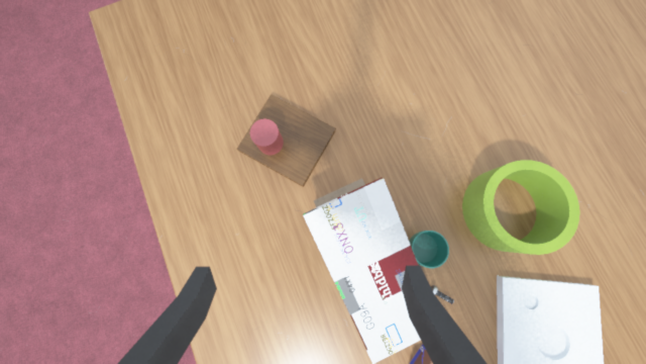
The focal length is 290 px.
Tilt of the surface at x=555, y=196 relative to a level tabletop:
90 degrees
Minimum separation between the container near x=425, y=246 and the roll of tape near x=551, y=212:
4.0 centimetres
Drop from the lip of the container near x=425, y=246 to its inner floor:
2.5 centimetres
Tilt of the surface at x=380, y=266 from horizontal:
20 degrees
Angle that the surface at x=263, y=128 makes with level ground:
0 degrees
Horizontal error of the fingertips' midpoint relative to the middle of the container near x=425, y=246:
12.0 centimetres
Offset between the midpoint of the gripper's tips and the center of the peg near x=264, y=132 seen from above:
14.3 centimetres
